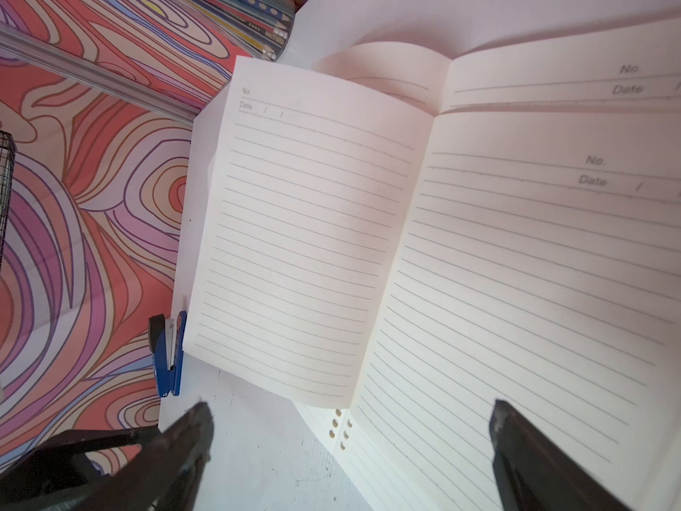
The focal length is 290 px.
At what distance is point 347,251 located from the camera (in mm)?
203

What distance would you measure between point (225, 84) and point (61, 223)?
0.431 metres

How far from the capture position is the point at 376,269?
21.1cm

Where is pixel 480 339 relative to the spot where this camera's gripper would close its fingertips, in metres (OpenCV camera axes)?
(0.074, -0.006, 0.062)

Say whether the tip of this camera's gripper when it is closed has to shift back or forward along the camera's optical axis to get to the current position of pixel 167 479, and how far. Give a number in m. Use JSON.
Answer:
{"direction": "back", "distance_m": 0.020}

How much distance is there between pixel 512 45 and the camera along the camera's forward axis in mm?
165

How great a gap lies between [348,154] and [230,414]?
0.369 m

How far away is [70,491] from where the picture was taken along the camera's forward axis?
0.608ft

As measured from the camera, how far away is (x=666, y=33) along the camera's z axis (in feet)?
0.377

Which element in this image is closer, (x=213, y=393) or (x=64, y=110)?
(x=213, y=393)

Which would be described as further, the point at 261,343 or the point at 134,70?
the point at 134,70

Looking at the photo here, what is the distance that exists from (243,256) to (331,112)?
0.364ft

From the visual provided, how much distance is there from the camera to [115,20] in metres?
0.513

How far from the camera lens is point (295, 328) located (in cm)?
21.0

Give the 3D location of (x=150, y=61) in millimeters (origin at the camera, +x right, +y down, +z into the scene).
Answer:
(-385, -368, 600)

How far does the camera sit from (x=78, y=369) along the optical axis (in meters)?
0.637

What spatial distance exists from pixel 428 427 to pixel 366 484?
78mm

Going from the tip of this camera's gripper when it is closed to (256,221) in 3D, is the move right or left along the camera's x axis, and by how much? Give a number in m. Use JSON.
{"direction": "left", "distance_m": 0.064}

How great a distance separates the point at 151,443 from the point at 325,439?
0.206 m

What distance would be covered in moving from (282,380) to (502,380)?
149 mm

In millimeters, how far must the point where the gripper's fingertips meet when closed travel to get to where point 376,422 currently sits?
131

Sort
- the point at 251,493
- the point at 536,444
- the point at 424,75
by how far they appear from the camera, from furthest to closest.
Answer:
the point at 251,493 > the point at 424,75 > the point at 536,444

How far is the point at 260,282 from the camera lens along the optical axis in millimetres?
210

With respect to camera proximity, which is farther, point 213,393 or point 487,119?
point 213,393

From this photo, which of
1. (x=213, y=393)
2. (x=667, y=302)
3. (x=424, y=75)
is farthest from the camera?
(x=213, y=393)

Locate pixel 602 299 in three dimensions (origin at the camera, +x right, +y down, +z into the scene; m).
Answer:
(0.117, 0.018, 0.121)

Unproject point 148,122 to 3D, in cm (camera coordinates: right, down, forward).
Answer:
(-45.7, -29.6, 70.8)
